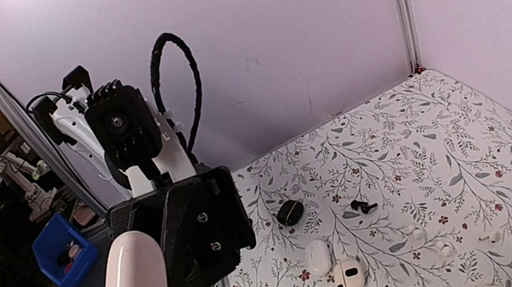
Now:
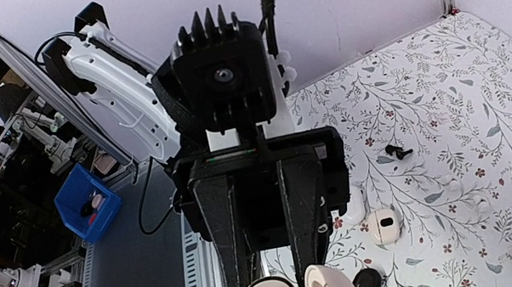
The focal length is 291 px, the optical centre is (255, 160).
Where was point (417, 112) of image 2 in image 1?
[382, 168]
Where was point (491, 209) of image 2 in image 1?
[455, 252]
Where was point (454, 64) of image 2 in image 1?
[418, 120]
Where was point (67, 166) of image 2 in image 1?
[46, 214]
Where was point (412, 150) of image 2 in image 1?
[377, 204]
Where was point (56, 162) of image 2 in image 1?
[35, 210]
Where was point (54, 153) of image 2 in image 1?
[34, 200]
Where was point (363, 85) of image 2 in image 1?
[331, 145]
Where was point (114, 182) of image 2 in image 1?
[92, 234]
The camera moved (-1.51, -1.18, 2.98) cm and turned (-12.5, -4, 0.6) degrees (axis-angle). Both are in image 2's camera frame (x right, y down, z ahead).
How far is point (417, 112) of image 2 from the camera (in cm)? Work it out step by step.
Same point in image 1: (382, 168)
Lens distortion: too large to triangulate
Estimated depth ≈ 48.2 cm
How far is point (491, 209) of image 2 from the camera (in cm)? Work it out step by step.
Same point in image 1: (455, 252)
Lens distortion: too large to triangulate
Estimated depth ≈ 32.5 cm
